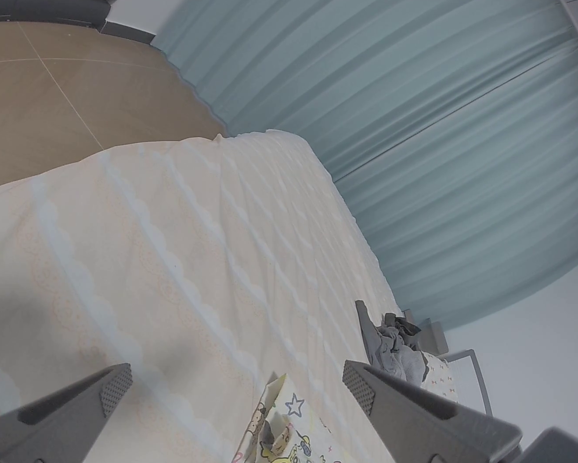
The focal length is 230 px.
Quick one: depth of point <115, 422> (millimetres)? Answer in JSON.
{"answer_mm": 80}
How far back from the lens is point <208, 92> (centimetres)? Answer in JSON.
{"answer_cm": 143.5}
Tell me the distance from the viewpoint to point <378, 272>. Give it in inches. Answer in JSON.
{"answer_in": 48.1}
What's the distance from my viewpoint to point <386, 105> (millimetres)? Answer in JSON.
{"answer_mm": 1293}
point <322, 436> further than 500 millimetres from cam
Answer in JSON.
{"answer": false}
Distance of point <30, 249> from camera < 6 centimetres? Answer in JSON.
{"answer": false}
